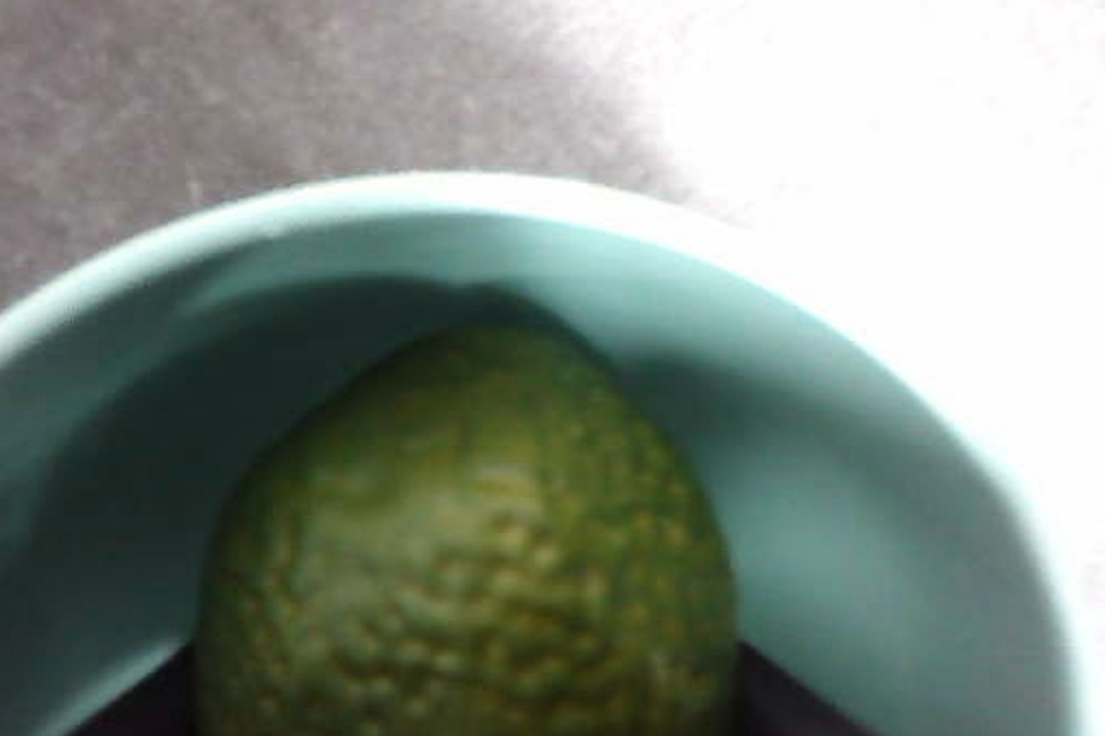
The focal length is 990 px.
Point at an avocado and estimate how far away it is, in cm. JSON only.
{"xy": [470, 645], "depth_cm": 7.9}
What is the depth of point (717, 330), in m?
0.10
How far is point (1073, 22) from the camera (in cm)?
15.3
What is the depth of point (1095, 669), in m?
0.16
